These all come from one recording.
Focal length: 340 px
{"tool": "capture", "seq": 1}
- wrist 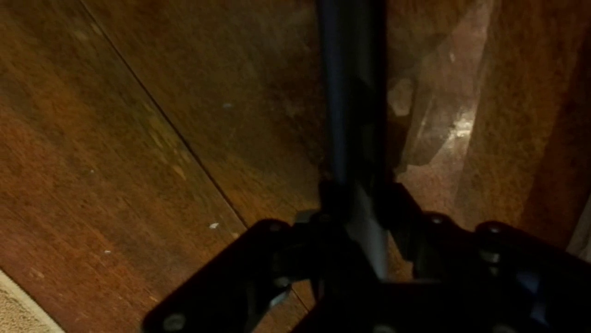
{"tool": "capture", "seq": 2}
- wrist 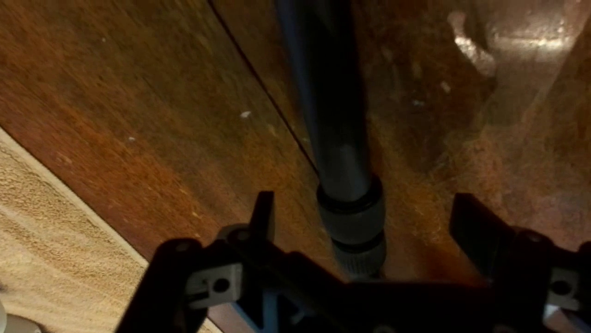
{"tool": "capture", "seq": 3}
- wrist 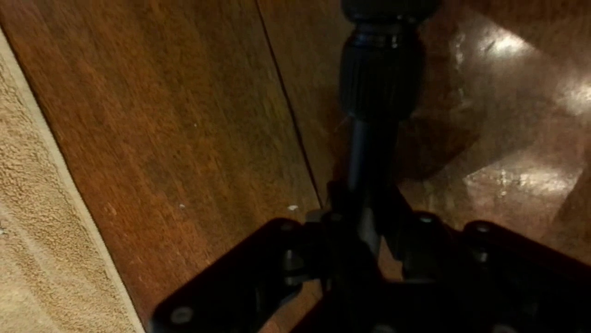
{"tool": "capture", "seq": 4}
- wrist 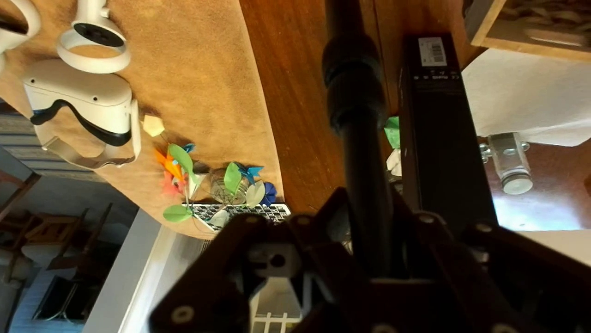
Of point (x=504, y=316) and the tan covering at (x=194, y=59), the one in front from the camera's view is point (x=504, y=316).
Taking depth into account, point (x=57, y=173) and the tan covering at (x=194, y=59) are 135.2 cm apart.
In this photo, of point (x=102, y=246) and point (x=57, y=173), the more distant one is point (x=102, y=246).
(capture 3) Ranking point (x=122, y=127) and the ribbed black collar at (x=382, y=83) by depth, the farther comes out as point (x=122, y=127).
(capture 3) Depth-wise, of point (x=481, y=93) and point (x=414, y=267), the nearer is point (x=414, y=267).
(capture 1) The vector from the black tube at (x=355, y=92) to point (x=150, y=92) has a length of 9.3 cm.
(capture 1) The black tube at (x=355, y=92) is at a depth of 13.8 cm.
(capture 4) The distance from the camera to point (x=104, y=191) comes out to 245.0 cm.
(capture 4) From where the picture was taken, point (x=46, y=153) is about 140.0 cm away.
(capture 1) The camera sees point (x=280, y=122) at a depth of 16.0 cm.
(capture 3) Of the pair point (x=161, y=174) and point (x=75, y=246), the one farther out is point (x=75, y=246).
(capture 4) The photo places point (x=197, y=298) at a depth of 8.6 cm.
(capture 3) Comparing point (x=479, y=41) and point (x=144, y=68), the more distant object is point (x=144, y=68).
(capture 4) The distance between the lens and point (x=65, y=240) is 263.6 cm.
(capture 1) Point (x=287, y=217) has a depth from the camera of 18.8 cm.
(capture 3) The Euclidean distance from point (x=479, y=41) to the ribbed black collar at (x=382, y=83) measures 4.6 cm.
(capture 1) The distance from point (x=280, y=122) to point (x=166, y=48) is 5.9 cm.
